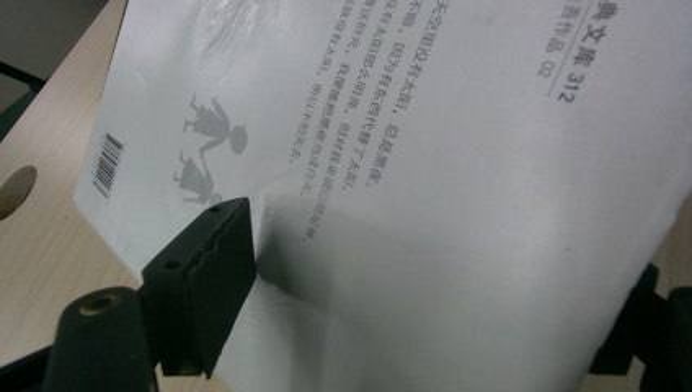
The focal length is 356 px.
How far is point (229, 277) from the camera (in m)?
0.075
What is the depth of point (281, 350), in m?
0.106
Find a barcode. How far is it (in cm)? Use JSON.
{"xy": [107, 166], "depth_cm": 15.3}
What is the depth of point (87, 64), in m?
0.338
